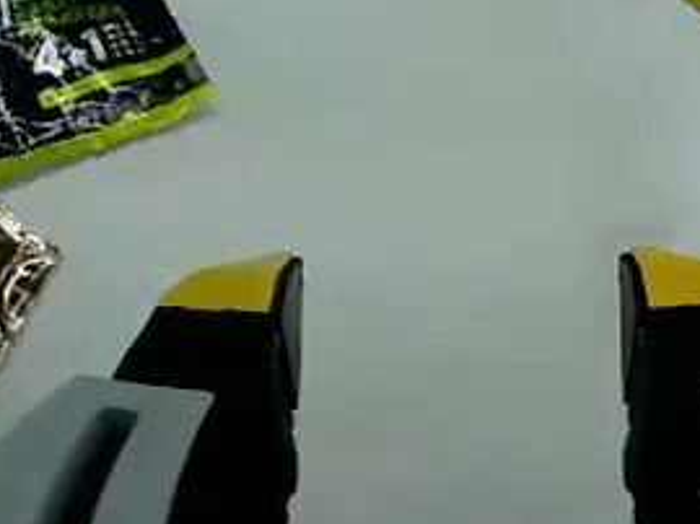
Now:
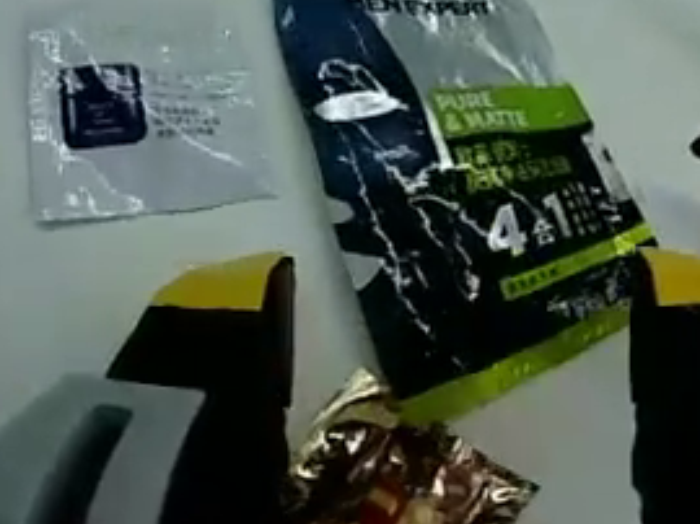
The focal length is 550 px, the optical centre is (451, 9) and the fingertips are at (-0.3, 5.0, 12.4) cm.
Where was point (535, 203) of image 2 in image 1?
[73, 38]
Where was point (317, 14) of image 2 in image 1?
out of view
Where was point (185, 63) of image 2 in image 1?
out of view
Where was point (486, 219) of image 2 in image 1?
[35, 53]
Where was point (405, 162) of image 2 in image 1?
out of view
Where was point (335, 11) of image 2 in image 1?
out of view
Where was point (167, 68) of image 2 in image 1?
out of view
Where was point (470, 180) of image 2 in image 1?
[21, 30]
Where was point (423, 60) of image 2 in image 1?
out of view
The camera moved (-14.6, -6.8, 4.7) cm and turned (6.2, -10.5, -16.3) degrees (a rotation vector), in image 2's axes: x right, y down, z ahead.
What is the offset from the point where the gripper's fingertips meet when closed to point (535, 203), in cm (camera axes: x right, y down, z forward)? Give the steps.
In image 1: (73, 38)
Lens distortion: too large to triangulate
Estimated depth: about 16.7 cm
Right of the camera: about 2.7 cm
Down from the camera: about 6.2 cm
From the fingertips = (right, down, depth) - fingertips = (2.7, 6.2, 16.7) - (-0.3, 5.0, 12.4) = (3.0, 1.2, 4.3) cm
Between the fingers? no
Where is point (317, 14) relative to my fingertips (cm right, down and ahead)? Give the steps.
In image 1: out of view, so can't triangulate
Estimated depth: about 17.3 cm
Right of the camera = (x - centre x) * depth / focal length = (317 - 451) * 17.3 / 550 = -4.2 cm
Down from the camera = (y - centre y) * depth / focal length = (14 - 9) * 17.3 / 550 = 0.2 cm
From the fingertips = (right, down, depth) - fingertips = (-4.2, 0.2, 17.3) - (-0.3, 5.0, 12.4) = (-3.9, -4.8, 4.9) cm
Between the fingers? no
